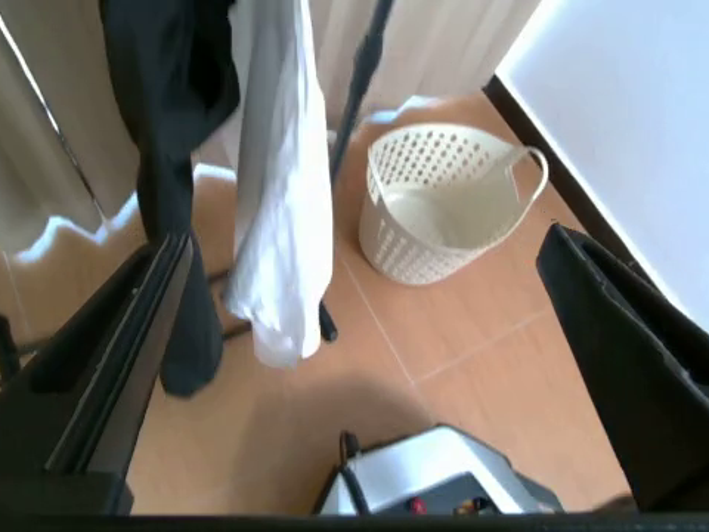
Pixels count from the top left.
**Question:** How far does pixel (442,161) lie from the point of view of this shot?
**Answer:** 1386 mm

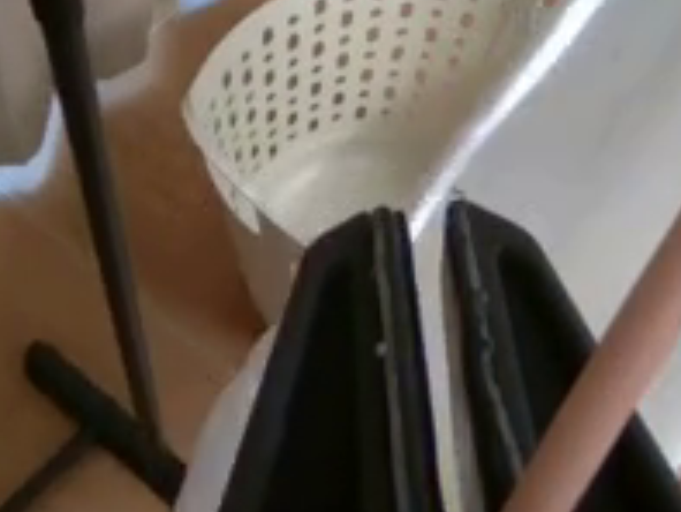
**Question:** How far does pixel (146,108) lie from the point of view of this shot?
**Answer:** 1452 mm

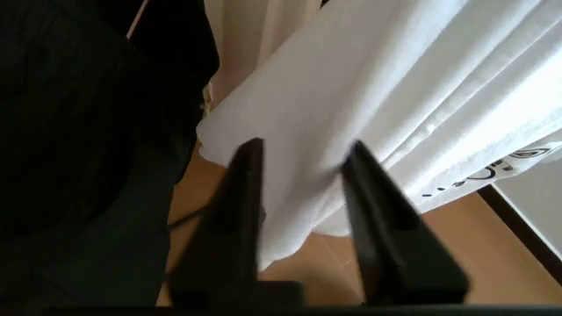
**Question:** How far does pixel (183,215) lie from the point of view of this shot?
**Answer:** 1135 mm

